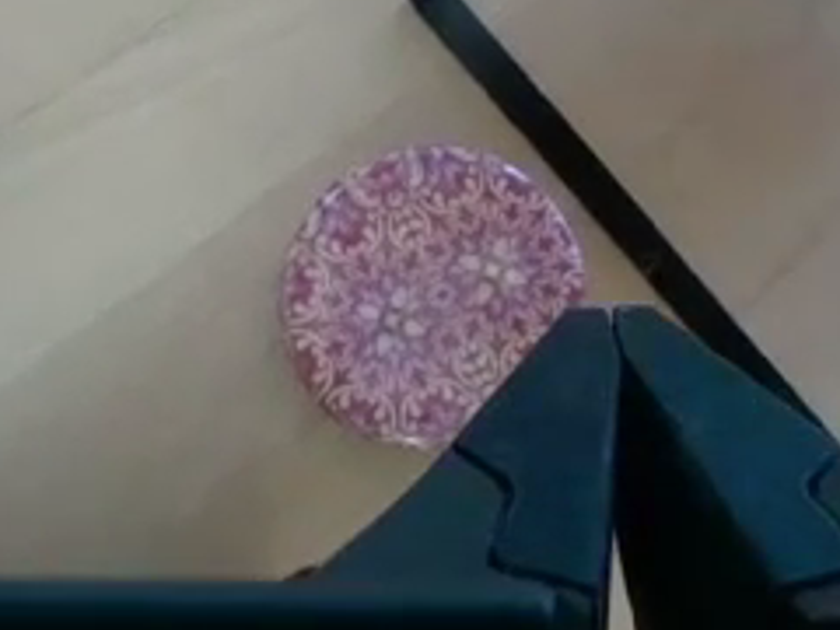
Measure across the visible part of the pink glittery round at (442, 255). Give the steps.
Real span ≈ 6.0 cm
Edge pixels: (316, 393), (519, 171)
Span in the image = √((519 - 316)² + (393 - 171)²) = 301 px
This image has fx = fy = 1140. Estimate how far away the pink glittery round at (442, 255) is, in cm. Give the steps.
Depth = focal length × real span / span in the image = 1140 × 6.0 / 301 = 22.7 cm
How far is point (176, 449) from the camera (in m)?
0.249
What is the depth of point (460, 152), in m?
0.233
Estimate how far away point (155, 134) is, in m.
0.262
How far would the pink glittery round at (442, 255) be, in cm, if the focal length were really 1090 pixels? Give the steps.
Depth = focal length × real span / span in the image = 1090 × 6.0 / 301 = 21.7 cm
